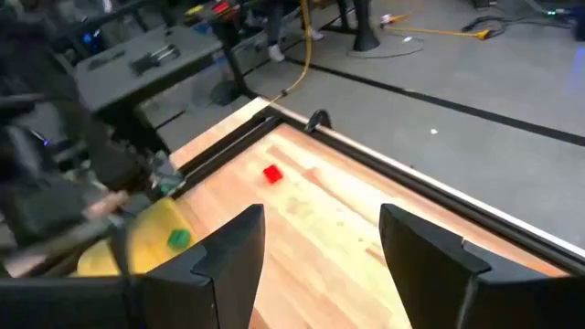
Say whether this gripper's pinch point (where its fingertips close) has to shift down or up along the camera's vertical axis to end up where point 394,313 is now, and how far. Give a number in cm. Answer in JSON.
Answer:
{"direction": "down", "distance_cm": 17.8}

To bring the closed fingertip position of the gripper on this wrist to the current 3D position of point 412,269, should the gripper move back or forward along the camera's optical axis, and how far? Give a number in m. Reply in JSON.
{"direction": "back", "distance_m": 0.027}

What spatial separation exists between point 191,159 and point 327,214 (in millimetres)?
422

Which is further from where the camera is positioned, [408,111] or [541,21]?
[541,21]

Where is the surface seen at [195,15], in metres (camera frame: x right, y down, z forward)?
(-0.845, -1.230, 2.414)

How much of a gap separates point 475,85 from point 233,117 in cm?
194.2

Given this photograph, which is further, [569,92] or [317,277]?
[569,92]

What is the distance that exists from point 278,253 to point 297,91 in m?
2.35

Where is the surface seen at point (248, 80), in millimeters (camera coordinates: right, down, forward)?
(-530, -892, 3138)

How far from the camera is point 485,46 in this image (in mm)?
2417

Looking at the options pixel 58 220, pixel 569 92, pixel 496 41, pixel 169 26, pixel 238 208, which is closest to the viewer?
pixel 58 220

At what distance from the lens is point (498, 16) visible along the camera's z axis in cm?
268.4

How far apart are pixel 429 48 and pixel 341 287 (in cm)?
274.2

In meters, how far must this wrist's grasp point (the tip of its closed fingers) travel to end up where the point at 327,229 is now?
0.41

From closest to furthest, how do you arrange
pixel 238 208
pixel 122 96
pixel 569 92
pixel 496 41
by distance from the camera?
pixel 238 208, pixel 122 96, pixel 569 92, pixel 496 41

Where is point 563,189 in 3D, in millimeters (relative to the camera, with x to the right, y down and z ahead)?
(1230, 114, 1363)

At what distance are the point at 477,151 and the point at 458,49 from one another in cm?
127.6

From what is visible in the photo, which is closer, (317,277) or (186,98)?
(317,277)

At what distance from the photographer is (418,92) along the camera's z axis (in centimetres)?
220.4

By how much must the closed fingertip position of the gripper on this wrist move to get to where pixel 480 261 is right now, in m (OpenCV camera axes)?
(0.029, 0.002, -0.046)

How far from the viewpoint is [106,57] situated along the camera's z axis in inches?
48.17

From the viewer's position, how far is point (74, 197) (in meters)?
0.28

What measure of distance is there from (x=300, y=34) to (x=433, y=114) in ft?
7.08

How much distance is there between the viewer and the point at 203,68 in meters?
0.99

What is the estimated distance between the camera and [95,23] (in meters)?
2.97

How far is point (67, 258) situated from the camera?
608 millimetres

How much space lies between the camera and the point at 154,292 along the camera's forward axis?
0.129 ft
